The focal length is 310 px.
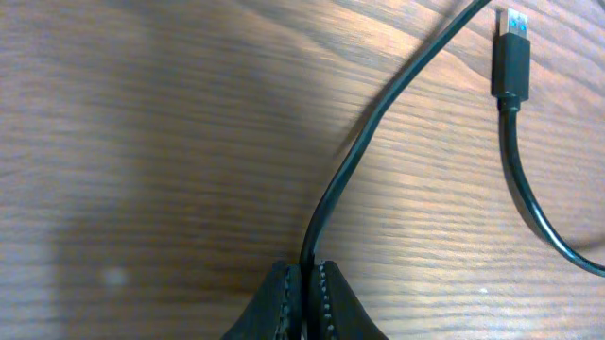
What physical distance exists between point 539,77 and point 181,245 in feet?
0.560

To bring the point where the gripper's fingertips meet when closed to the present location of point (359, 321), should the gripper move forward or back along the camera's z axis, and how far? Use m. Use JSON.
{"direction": "back", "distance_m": 0.035}

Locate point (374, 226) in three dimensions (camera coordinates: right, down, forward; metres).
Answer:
(0.025, 0.020, 0.110)

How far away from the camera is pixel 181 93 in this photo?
0.304ft

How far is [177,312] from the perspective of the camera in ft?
0.289

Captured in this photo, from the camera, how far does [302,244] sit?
0.099 m

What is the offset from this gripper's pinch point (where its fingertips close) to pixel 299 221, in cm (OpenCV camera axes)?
(-0.1, -1.7, 0.6)

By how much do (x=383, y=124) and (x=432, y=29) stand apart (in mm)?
48

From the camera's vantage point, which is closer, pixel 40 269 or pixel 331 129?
pixel 40 269

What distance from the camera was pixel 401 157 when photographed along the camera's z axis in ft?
0.381

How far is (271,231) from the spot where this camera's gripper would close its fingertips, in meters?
0.017

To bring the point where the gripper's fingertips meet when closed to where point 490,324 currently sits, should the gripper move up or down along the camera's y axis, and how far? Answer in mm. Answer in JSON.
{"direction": "down", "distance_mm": 29}

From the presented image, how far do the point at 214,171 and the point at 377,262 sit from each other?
0.065 metres

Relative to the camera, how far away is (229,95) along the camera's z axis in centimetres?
9.7

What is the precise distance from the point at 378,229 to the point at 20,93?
4.48 inches

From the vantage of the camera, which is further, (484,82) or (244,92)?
(484,82)

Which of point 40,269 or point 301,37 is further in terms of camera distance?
point 301,37

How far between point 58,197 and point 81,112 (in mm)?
24

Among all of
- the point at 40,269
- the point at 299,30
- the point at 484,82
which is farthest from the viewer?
the point at 484,82

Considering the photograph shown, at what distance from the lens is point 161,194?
0.292 ft

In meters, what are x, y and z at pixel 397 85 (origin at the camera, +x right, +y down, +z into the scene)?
(0.035, -0.032, 0.117)

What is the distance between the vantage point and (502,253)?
12.9cm

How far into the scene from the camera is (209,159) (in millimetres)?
94

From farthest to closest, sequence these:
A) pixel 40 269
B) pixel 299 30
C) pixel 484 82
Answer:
pixel 484 82, pixel 299 30, pixel 40 269

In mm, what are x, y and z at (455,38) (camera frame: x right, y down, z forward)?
(64, -56, 130)

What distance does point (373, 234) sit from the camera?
0.110 metres

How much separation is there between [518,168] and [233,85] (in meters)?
0.124
